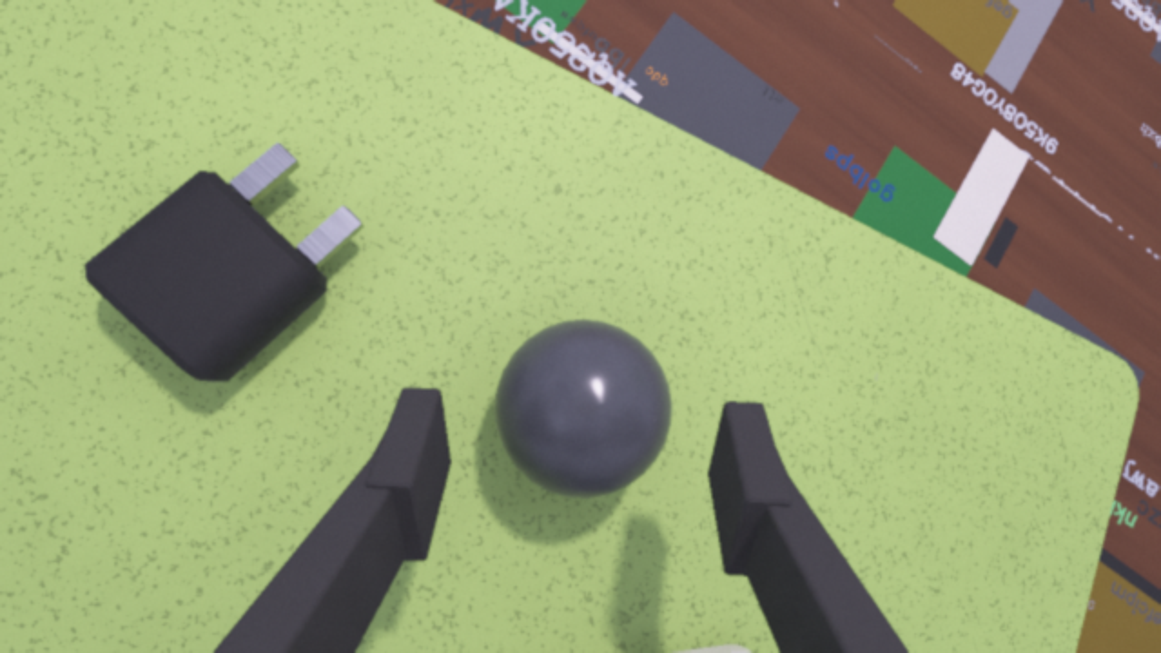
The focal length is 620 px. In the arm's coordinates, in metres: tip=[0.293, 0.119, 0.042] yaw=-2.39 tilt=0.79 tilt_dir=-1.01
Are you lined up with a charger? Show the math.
Charger: at (216, 269)
Where the gripper would land if lowered vertically: (580, 433)
Error right in the picture ≈ -0.081 m
Error up in the picture ≈ 0.032 m
Picture right, in the arm's axes = (cos(yaw), sin(yaw)) = (cos(-2.39), sin(-2.39)) = (-0.731, -0.683)
Picture up, in the arm's axes = (-sin(yaw), cos(yaw)) = (0.683, -0.731)
Move = error right * picture right + error up * picture up = -0.081 * (-0.731, -0.683) + 0.032 * (0.683, -0.731) = (0.081, 0.032) m
New position = tip + move = (0.293, 0.119) + (0.081, 0.032) = (0.374, 0.151) m
Distance to move = sqrt(0.081^2 + 0.032^2) = 0.087 m
Lined up (within 0.02 m)? 0.087 >= 0.02, so no
